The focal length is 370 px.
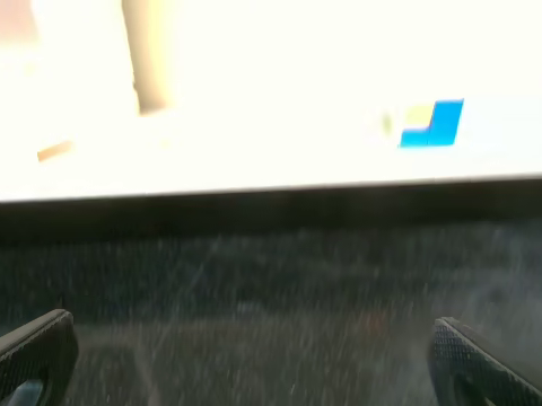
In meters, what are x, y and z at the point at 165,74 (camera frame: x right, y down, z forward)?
(-0.123, -0.150, 0.427)

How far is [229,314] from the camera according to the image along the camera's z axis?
28.1 centimetres

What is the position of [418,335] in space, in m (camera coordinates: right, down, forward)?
(0.104, 0.094, 0.266)

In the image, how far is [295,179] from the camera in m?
0.301

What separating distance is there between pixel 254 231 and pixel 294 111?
15.8cm

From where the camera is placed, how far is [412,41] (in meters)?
0.440

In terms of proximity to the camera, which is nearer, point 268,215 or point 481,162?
point 481,162

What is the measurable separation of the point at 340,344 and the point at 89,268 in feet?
0.732

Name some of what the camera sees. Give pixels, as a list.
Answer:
- cube (434, 122)

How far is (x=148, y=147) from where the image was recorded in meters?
0.345

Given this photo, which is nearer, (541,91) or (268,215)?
(268,215)

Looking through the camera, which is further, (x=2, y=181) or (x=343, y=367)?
(x=2, y=181)

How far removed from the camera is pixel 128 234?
36.3cm

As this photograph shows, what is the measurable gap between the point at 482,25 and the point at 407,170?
25.9 cm

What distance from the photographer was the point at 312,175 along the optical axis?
0.995ft

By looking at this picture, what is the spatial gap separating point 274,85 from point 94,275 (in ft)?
0.963

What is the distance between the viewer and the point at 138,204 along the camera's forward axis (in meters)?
0.403

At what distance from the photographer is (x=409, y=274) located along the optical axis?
1.047 feet
